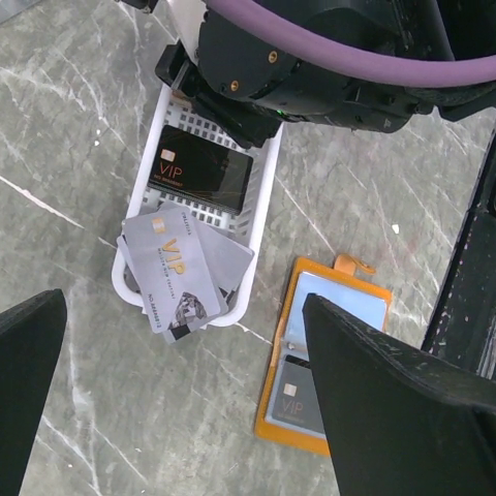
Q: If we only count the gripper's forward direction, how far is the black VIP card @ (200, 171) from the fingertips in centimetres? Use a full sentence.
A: In the gripper's forward direction, the gap from the tips to the black VIP card @ (200, 171) measures 21.6 cm.
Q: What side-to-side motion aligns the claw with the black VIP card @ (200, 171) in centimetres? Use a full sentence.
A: The TCP must translate sideways to align with the black VIP card @ (200, 171), by 0.4 cm to the right.
